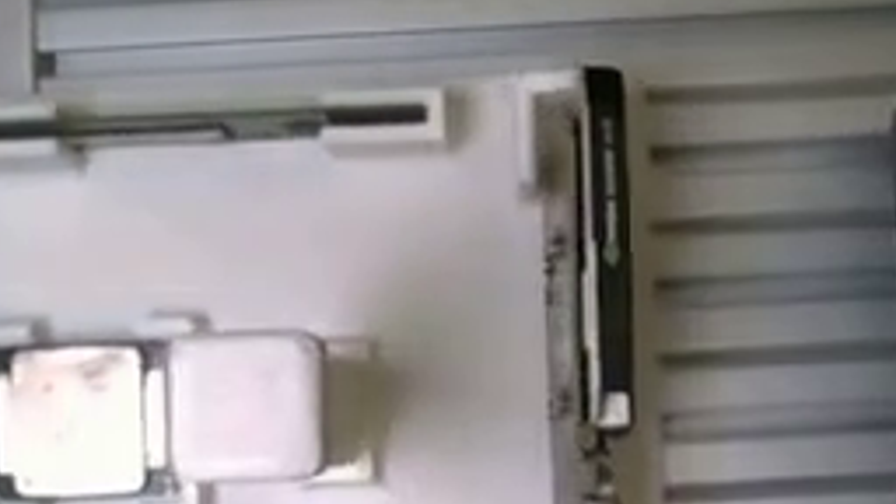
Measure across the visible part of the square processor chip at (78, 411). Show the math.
Actual size ≈ 4.4 cm
Edges: (78, 344), (78, 498)
Size in the image = 498 - 344 = 154 px
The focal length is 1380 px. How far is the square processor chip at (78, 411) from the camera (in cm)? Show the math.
Depth = focal length * actual size / size in the image = 1380 * 4.4 / 154 = 39.4 cm
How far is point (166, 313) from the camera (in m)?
0.407
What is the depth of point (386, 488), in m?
0.403
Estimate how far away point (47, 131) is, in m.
0.389
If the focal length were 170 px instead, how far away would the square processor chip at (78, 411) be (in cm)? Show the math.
Depth = focal length * actual size / size in the image = 170 * 4.4 / 154 = 4.9 cm
